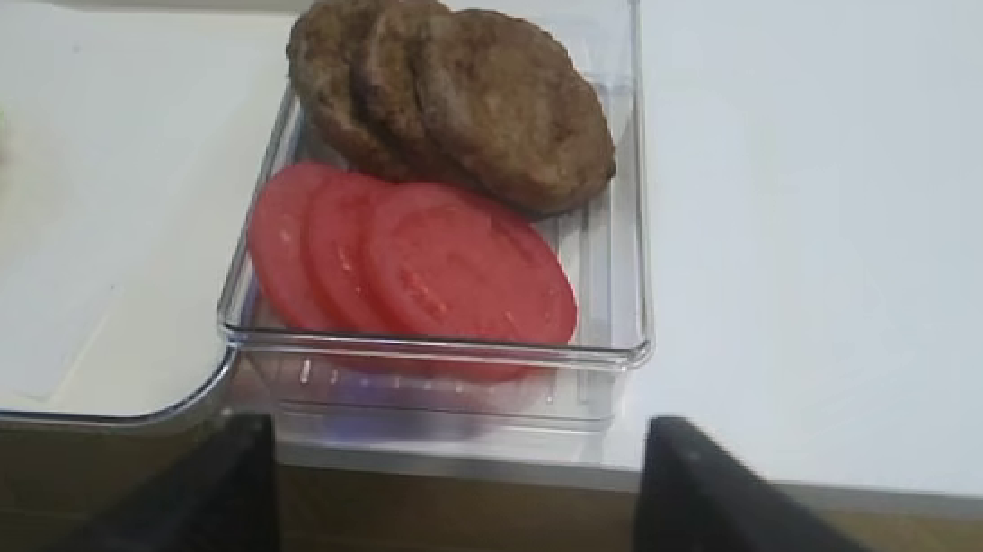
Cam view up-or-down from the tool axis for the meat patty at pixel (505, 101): up
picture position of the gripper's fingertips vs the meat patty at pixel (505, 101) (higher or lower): lower
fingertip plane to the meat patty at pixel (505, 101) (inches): 8.8
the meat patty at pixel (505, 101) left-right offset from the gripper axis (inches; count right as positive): 0.7
